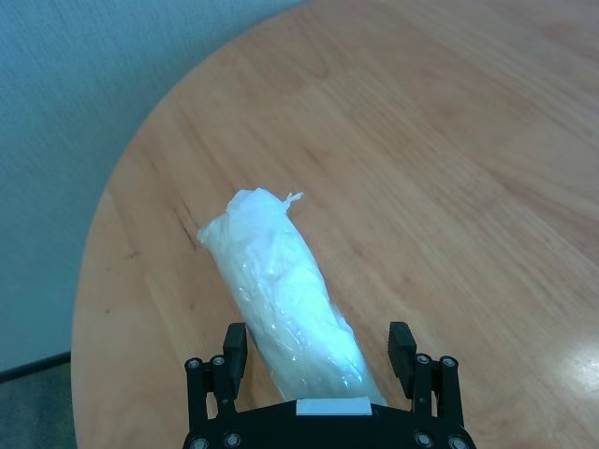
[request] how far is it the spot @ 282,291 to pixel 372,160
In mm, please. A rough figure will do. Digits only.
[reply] 135
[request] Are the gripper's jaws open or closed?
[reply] open
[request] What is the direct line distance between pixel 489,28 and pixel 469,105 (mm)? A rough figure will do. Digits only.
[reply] 110
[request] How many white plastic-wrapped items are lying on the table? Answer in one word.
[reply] One
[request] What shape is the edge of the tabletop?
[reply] curved, rounded
